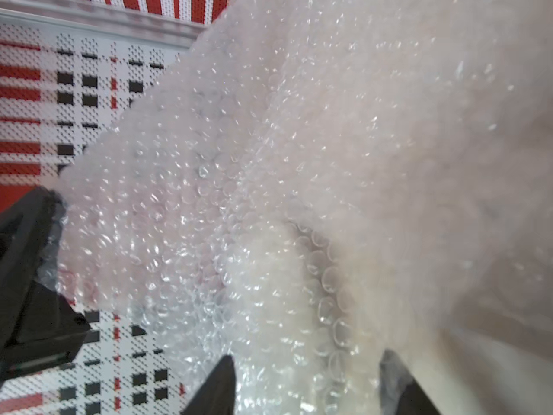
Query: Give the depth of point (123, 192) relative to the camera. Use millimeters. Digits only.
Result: 176
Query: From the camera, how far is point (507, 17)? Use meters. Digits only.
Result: 0.074
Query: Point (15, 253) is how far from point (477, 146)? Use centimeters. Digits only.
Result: 22.4
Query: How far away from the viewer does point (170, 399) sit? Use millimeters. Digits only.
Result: 535
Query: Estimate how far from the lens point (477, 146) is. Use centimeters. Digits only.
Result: 7.8
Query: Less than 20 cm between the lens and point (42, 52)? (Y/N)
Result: N
